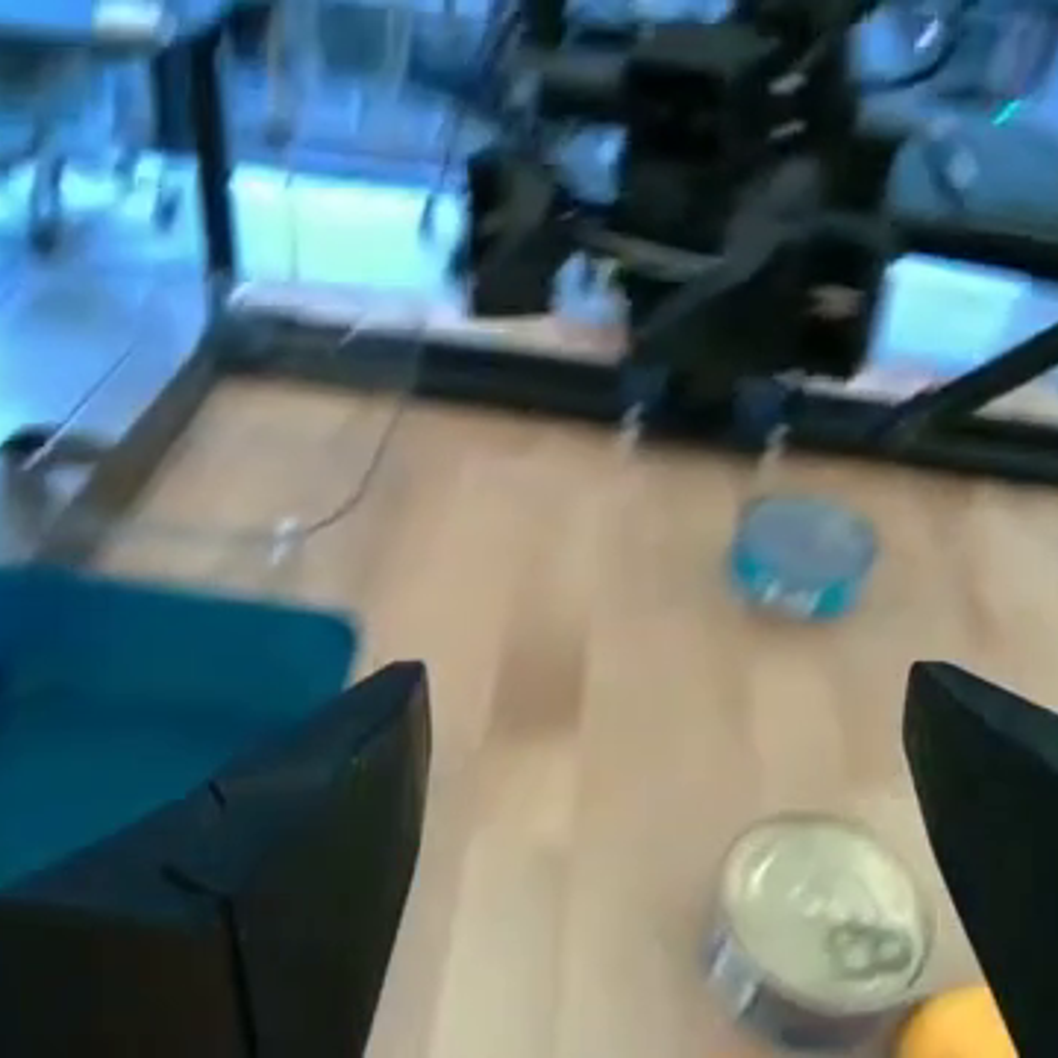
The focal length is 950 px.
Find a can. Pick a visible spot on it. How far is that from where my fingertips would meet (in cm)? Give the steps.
Where the fingertips would meet: pixel (658, 703), depth ≈ 11.0 cm
Can: pixel (818, 944), depth ≈ 37.5 cm
Forward = object depth − fingertip depth = 37.5 − 11.0 = 26.5 cm
Right of the fingertips ≈ 8.8 cm
Down from the fingertips ≈ 14.2 cm
Straight-line distance = √(forward² + right² + down²) = √(26.5² + 8.8² + 14.2²) = 31.3 cm
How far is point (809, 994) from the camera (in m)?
0.36
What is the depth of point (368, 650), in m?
0.53
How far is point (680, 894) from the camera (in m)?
0.43
